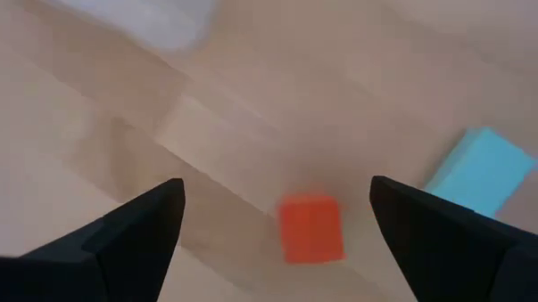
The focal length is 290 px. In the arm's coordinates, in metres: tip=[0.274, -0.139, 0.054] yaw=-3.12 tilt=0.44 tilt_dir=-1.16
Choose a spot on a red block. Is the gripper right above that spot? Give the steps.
Red block: at (309, 212)
Where the gripper would land: (287, 175)
Offset right in the image ≈ 0.013 m
Offset up in the image ≈ -0.020 m
Image right, in the arm's axes = (cos(yaw), sin(yaw)) = (cos(-3.12), sin(-3.12)) = (-1.000, -0.022)
Image up, in the arm's axes = (-sin(yaw), cos(yaw)) = (0.022, -1.000)
Move = offset right × image right + offset up × image up = 0.013 × (-1.000, -0.022) + (-0.020) × (0.022, -1.000) = (-0.013, 0.020) m
Goal = tip + move = (0.274, -0.139) + (-0.013, 0.020) = (0.261, -0.119) m
Length of the move = √((-0.013)² + 0.020²) = 0.024 m
Lined up (within 0.02 m)? 0.024 ≥ 0.02, so no
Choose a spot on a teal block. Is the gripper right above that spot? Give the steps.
Teal block: at (487, 166)
Where the gripper would land: (287, 175)
Offset right in the image ≈ 0.102 m
Offset up in the image ≈ 0.007 m
Image right, in the arm's axes = (cos(yaw), sin(yaw)) = (cos(-3.12), sin(-3.12)) = (-1.000, -0.022)
Image up, in the arm's axes = (-sin(yaw), cos(yaw)) = (0.022, -1.000)
Move = offset right × image right + offset up × image up = 0.102 × (-1.000, -0.022) + 0.007 × (0.022, -1.000) = (-0.102, -0.009) m
Goal = tip + move = (0.274, -0.139) + (-0.102, -0.009) = (0.172, -0.148) m
Length of the move = √((-0.102)² + (-0.009)²) = 0.102 m
Lined up (within 0.02 m)? 0.102 ≥ 0.02, so no
